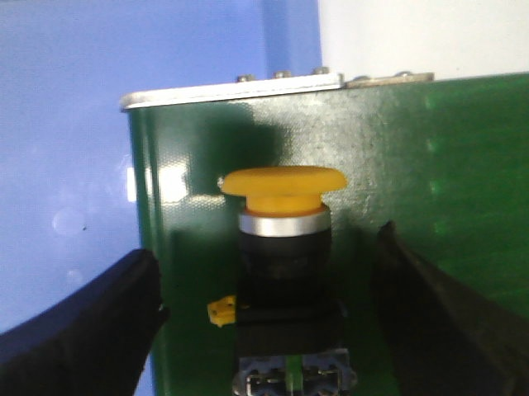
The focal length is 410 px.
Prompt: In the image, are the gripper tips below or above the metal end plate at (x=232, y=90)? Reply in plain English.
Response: In the image, the gripper tips are below the metal end plate at (x=232, y=90).

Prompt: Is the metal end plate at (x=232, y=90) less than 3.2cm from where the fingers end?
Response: no

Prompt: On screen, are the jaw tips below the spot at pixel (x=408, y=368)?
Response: No.

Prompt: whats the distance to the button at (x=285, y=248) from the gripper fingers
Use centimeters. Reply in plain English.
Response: The straight-line distance between the gripper tips and the button at (x=285, y=248) is 1.8cm.

